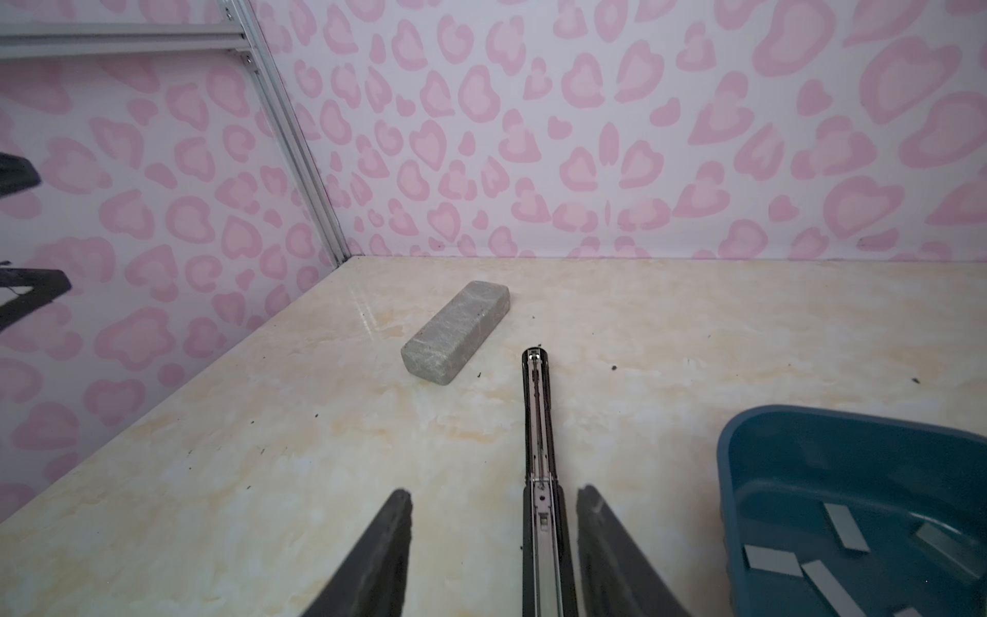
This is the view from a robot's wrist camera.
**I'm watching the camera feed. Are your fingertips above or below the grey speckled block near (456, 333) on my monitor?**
below

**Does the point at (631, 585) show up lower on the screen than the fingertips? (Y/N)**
Y

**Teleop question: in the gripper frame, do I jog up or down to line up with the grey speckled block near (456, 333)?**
down

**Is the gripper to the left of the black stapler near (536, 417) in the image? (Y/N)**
Y

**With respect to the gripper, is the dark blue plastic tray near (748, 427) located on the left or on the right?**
right

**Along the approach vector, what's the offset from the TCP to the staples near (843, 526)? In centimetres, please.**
7.4 centimetres

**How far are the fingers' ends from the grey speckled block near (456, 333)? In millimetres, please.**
320 millimetres

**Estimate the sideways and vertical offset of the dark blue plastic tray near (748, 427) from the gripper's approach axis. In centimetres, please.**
right by 17.2 centimetres, down by 8.0 centimetres

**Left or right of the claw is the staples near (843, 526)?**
right

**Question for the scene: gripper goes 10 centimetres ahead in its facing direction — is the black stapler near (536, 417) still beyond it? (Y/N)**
Y

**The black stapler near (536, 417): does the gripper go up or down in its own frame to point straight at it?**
down

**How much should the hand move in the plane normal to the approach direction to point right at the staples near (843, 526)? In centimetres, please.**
right by 22.6 centimetres, down by 12.6 centimetres

